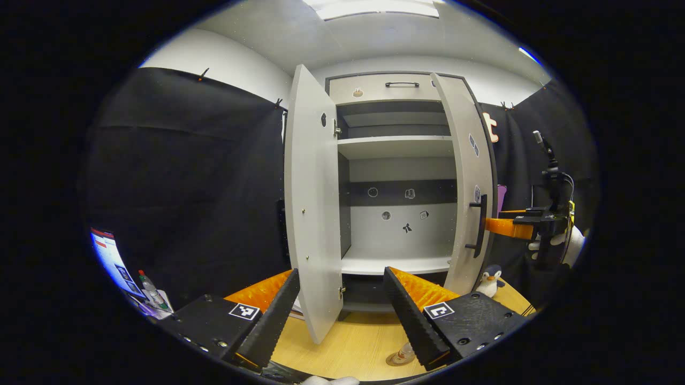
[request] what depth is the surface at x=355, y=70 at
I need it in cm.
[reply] 130.7 cm
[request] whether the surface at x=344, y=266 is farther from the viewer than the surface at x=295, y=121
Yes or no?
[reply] yes
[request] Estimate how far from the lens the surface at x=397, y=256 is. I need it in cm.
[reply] 58.8 cm
